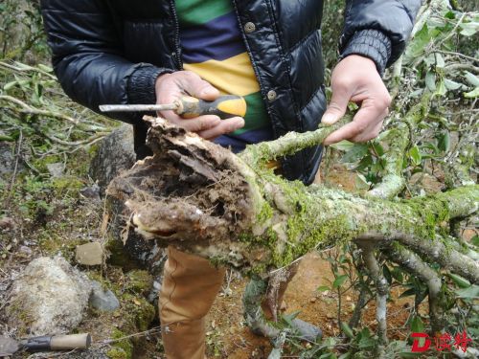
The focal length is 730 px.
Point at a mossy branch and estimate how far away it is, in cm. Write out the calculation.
Location: (288, 144)
Edges: (242, 160), (352, 118)
Size in the image = sqrt((352 - 242)^2 + (160 - 118)^2) = 118 px
Actual size ≈ 19.1 cm
Depth = focal length * actual size / size in the image = 730 * 19.1 / 118 = 118.2 cm
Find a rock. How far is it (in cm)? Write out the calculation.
Location: (48, 298)
Edges: (11, 326), (80, 272)
Size in the image = sqrt((80 - 11)^2 + (326 - 272)^2) = 88 px
Actual size ≈ 22.5 cm
Depth = focal length * actual size / size in the image = 730 * 22.5 / 88 = 186.6 cm
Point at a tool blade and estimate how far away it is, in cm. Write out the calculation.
Location: (137, 107)
Edges: (99, 107), (177, 107)
Size in the image = 177 - 99 = 78 px
Actual size ≈ 11.0 cm
Depth = focal length * actual size / size in the image = 730 * 11.0 / 78 = 102.9 cm
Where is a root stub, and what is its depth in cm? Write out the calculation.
Location: (182, 190)
Edges: (117, 177), (251, 212)
Size in the image = sqrt((251 - 117)^2 + (212 - 177)^2) = 138 px
Actual size ≈ 18.8 cm
Depth = focal length * actual size / size in the image = 730 * 18.8 / 138 = 99.4 cm
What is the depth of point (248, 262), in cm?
103.0
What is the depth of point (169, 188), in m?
1.023
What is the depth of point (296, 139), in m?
1.215
